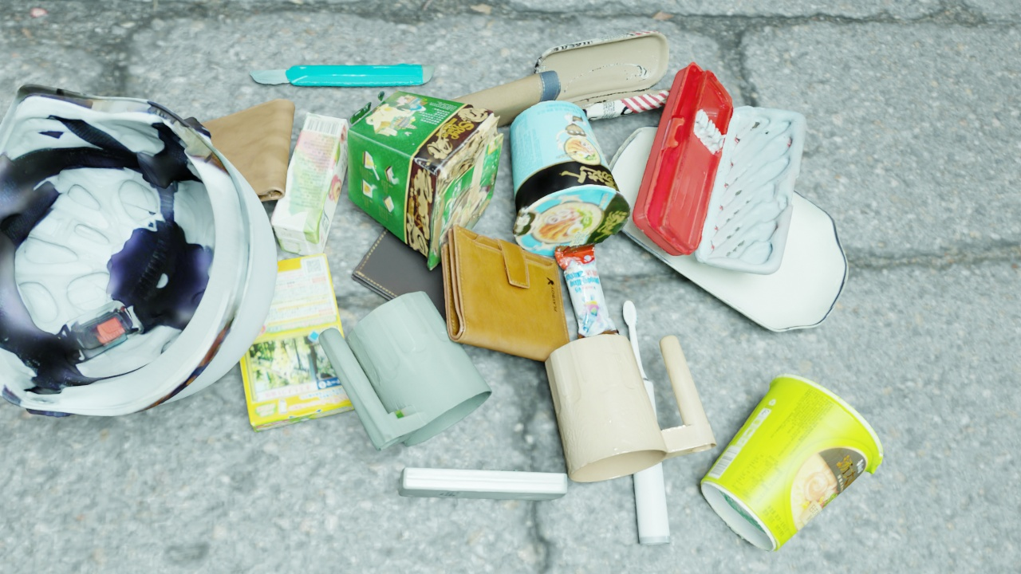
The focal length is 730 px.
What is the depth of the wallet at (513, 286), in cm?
64.9
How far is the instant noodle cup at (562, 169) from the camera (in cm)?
69.8
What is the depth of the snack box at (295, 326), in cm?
62.4
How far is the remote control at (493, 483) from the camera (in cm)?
59.8
